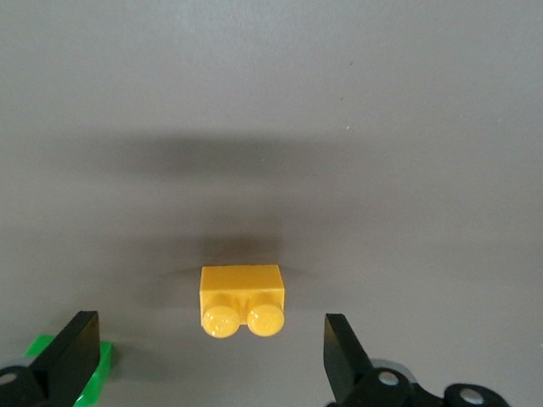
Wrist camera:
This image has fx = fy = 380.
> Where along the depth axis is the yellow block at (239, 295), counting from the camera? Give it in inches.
11
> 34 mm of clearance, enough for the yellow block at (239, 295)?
no
